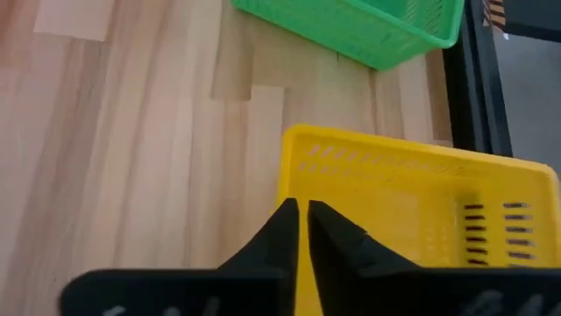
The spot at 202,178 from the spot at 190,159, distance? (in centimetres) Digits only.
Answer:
1.5
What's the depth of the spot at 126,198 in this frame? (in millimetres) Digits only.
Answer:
168
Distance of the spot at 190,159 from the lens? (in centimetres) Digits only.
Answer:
18.1
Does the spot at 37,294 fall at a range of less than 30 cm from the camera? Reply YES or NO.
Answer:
YES
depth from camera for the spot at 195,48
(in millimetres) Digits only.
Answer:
199
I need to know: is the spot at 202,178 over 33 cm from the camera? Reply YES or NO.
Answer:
NO
